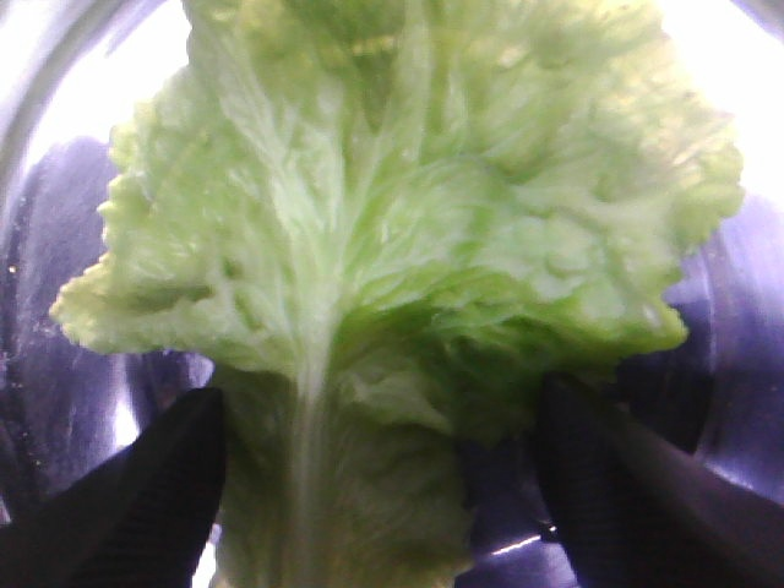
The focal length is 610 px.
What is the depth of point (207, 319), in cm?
10.4
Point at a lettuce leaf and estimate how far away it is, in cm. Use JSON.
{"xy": [401, 208], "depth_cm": 9.8}
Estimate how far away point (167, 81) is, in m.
0.100
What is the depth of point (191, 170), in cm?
10.2
